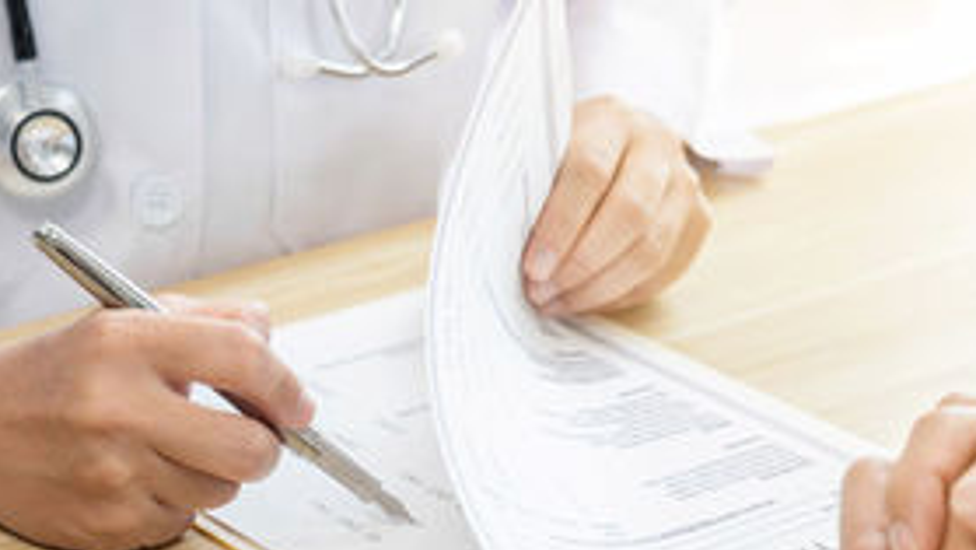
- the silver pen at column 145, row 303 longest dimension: 13.8 centimetres
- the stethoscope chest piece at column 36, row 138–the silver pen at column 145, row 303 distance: 20.1 centimetres
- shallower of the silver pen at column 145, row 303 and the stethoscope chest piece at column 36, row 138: the silver pen
